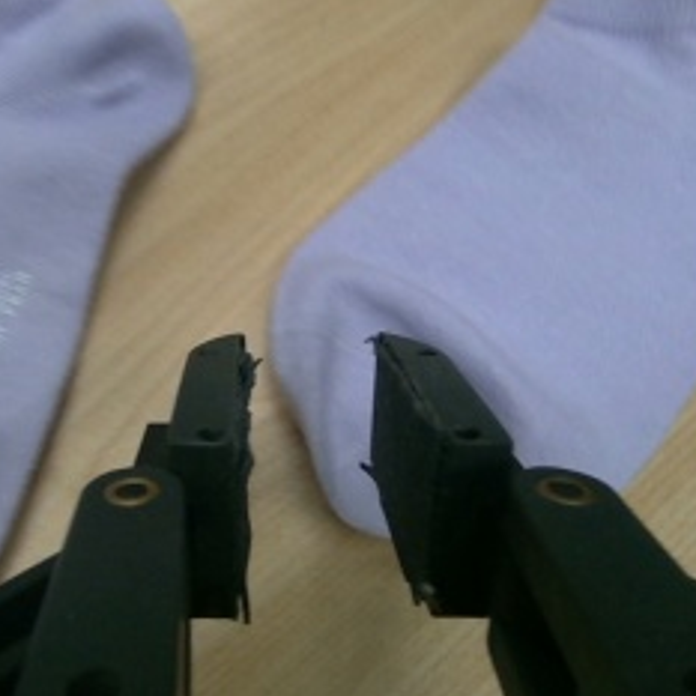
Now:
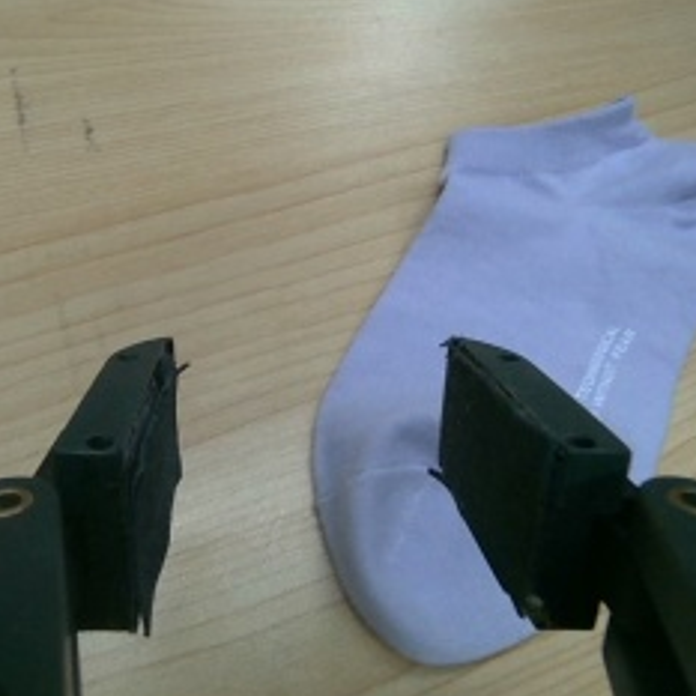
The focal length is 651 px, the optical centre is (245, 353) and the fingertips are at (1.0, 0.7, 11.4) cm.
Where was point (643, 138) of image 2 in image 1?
out of view
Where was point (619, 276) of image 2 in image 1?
[1, 201]
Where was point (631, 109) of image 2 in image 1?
out of view
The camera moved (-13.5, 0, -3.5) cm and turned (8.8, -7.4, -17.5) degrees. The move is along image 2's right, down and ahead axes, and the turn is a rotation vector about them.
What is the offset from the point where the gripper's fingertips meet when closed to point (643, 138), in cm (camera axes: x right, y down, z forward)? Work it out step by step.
Match in image 1: out of view, so can't triangulate
Estimated depth ≈ 21.4 cm
Right of the camera = (x - centre x) · depth / focal length = (643 - 245) · 21.4 / 651 = 13.1 cm
Down from the camera = (y - centre y) · depth / focal length = (138 - 353) · 21.4 / 651 = -7.1 cm
Offset = (right, down, depth) - fingertips = (13.1, -7.1, 21.4) - (1.0, 0.7, 11.4) = (12.1, -7.8, 10.0) cm
Would closing now pinch that exact spot? no
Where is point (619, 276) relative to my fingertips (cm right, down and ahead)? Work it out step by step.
Match in image 1: (1, 201)
Lens distortion: small
Without the rotation = (1, 201) rotated by (-8.8, 7.4, 17.5) degrees = (136, 256)
Disparity in x = 136 - 619 = -483 px
Pixels from centre = 136 - 245 = -109 px
Depth = (focal length · move right - pixels from centre · move ahead) / disparity = (651 · (-13.5) - (-109) · (-3.5)) / (-483) = (-8788.5 - 381.5) / (-483) = -9170 / (-483) = 19.0 cm
Right of the camera = (x - centre x) · depth / focal length = (619 - 245) · 19.0 / 651 = 10.9 cm
Down from the camera = (y - centre y) · depth / focal length = (276 - 353) · 19.0 / 651 = -2.2 cm
Offset = (right, down, depth) - fingertips = (10.9, -2.2, 19.0) - (1.0, 0.7, 11.4) = (9.9, -2.9, 7.6) cm
Would closing now pinch that exact spot? no
